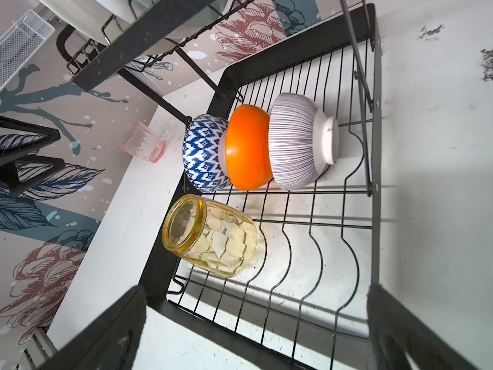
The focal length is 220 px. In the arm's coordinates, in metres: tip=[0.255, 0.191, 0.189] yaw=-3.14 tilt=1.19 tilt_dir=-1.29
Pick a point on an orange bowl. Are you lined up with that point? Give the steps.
Orange bowl: pixel (249, 168)
Going straight down, the gripper lands at: (357, 320)
Offset right in the image ≈ -0.068 m
Offset up in the image ≈ 0.145 m
Image right, in the arm's axes = (cos(yaw), sin(yaw)) = (cos(-3.14), sin(-3.14)) = (-1.000, -0.002)
Image up, in the arm's axes = (-sin(yaw), cos(yaw)) = (0.002, -1.000)
Move = offset right × image right + offset up × image up = -0.068 × (-1.000, -0.002) + 0.145 × (0.002, -1.000) = (0.068, -0.145) m
Goal = tip + move = (0.255, 0.191) + (0.068, -0.145) = (0.323, 0.046) m
Length of the move = √(0.068² + (-0.145)²) = 0.160 m
Lined up (within 0.02 m)? 0.160 ≥ 0.02, so no
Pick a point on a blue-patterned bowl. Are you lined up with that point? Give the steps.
Blue-patterned bowl: pixel (207, 128)
Going straight down, the gripper lands at: (357, 320)
Offset right in the image ≈ -0.118 m
Offset up in the image ≈ 0.211 m
Image right, in the arm's axes = (cos(yaw), sin(yaw)) = (cos(-3.14), sin(-3.14)) = (-1.000, -0.002)
Image up, in the arm's axes = (-sin(yaw), cos(yaw)) = (0.002, -1.000)
Move = offset right × image right + offset up × image up = -0.118 × (-1.000, -0.002) + 0.211 × (0.002, -1.000) = (0.118, -0.211) m
Goal = tip + move = (0.255, 0.191) + (0.118, -0.211) = (0.373, -0.020) m
Length of the move = √(0.118² + (-0.211)²) = 0.242 m
Lined up (within 0.02 m)? 0.242 ≥ 0.02, so no
